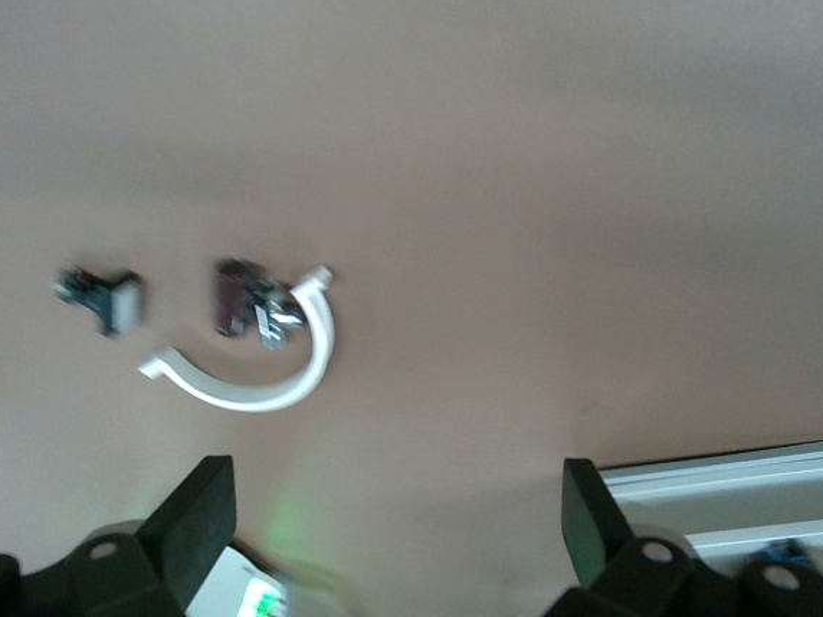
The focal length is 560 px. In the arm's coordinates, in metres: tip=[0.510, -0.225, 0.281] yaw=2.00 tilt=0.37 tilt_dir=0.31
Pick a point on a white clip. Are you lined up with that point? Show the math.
White clip: at (288, 393)
Spot straight below the gripper: (436, 190)
Offset right in the picture ≈ -0.137 m
Offset up in the picture ≈ -0.189 m
Picture right, in the arm's axes = (cos(yaw), sin(yaw)) = (cos(2.00), sin(2.00)) = (-0.416, 0.909)
Picture up, in the arm's axes = (-sin(yaw), cos(yaw)) = (-0.909, -0.416)
Move = offset right × picture right + offset up × picture up = -0.137 × (-0.416, 0.909) + (-0.189) × (-0.909, -0.416) = (0.229, -0.046) m
Goal = tip + move = (0.510, -0.225) + (0.229, -0.046) = (0.739, -0.271) m
Distance to move = √(0.229² + (-0.046)²) = 0.234 m
Lined up (within 0.02 m)? 0.234 ≥ 0.02, so no
